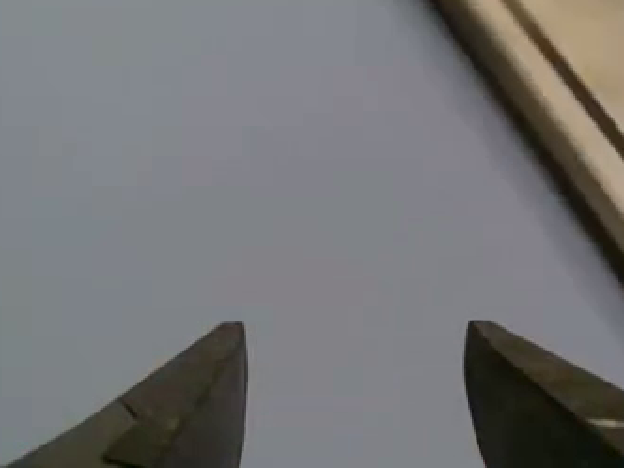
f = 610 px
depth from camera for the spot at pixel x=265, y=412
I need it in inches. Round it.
11in
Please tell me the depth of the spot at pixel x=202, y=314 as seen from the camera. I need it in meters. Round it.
0.29m
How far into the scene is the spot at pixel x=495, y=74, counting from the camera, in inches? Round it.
16in
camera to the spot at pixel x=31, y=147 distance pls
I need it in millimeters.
309mm
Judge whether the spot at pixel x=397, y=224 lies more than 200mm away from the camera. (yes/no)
Yes
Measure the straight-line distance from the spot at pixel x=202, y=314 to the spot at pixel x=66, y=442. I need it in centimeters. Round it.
23cm
